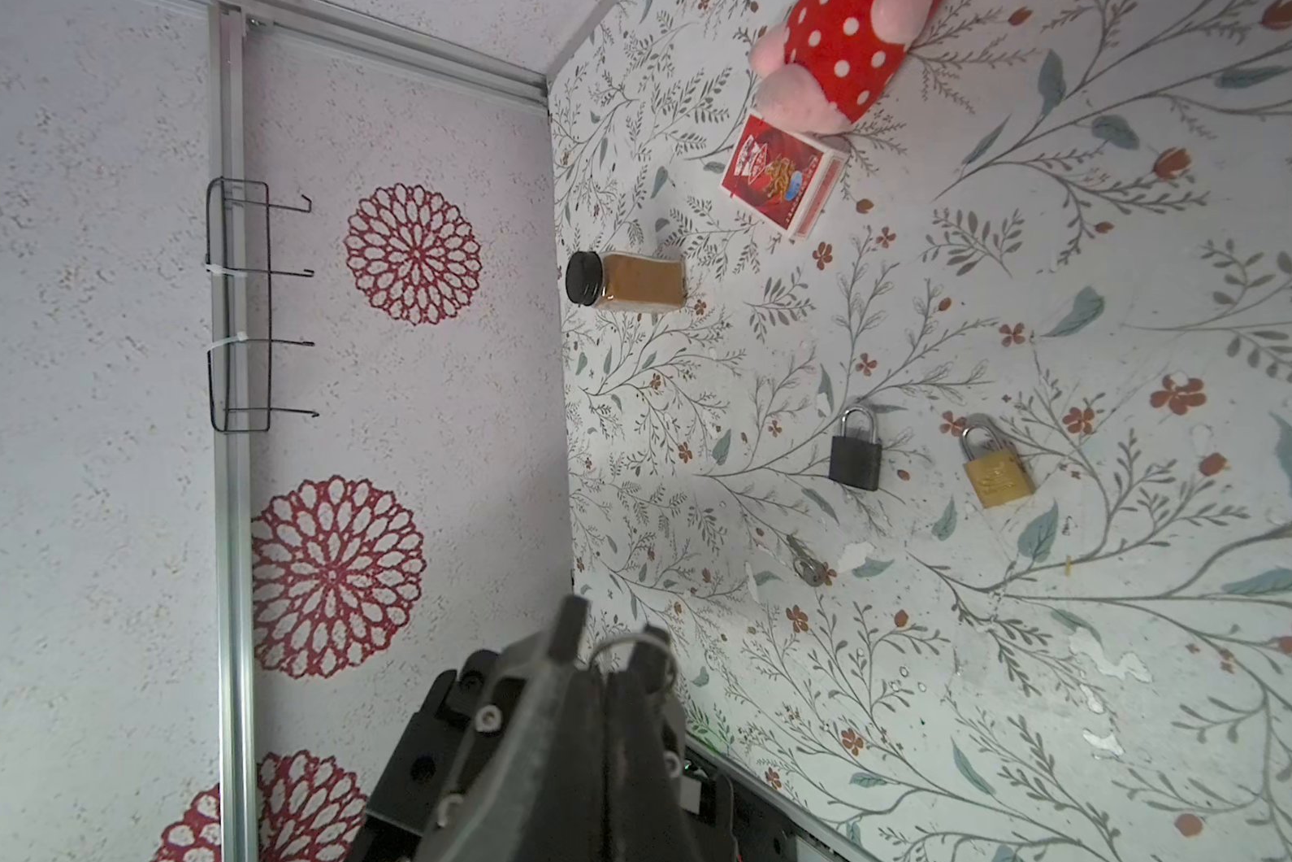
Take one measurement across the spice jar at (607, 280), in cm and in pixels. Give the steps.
Physical span: about 11.1 cm
Endpoints: (565, 277), (685, 286)
Span in the image = sqrt((685 - 565)^2 + (286 - 277)^2) = 120 px
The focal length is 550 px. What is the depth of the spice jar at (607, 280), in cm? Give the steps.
Depth = focal length * physical span / span in the image = 550 * 11.1 / 120 = 50.9 cm
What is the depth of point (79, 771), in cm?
49.5
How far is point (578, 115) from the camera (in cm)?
66.3
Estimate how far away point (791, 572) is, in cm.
41.1
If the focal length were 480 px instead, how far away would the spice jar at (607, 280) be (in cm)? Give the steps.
Depth = focal length * physical span / span in the image = 480 * 11.1 / 120 = 44.4 cm
